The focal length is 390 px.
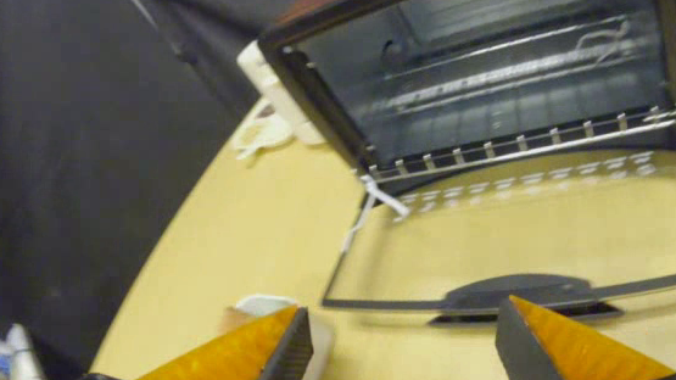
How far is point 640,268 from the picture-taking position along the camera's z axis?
17.1 cm

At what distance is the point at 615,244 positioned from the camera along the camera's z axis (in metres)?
0.194

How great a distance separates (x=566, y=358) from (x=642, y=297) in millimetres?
120

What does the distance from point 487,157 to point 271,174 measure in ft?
1.056

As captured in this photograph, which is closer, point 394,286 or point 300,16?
point 300,16

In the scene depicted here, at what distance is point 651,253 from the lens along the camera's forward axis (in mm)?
172

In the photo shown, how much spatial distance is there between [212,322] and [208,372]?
0.286m

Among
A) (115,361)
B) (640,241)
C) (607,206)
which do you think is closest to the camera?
(640,241)

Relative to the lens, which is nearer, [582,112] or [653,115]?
[653,115]

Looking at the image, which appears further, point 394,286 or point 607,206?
point 394,286

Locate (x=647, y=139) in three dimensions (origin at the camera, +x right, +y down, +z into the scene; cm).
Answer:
(22.3, -3.8, 21.8)

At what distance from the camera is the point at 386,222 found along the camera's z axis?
0.334 meters

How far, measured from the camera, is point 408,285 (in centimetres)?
26.8

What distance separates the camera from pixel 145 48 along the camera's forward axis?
0.824m

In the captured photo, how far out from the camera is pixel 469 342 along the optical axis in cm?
20.7

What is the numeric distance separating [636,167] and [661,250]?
83 millimetres

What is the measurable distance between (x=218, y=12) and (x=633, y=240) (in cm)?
87.5

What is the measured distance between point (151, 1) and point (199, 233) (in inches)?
26.85

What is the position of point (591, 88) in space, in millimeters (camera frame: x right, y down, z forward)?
(196, -90, 250)

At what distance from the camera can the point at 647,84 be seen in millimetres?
208

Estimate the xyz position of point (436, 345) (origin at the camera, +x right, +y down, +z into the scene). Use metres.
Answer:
(0.056, 0.111, 0.218)

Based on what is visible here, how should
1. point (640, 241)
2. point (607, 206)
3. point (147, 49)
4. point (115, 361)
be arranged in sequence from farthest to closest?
point (147, 49) > point (115, 361) > point (607, 206) > point (640, 241)

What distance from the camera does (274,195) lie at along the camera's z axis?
0.480m
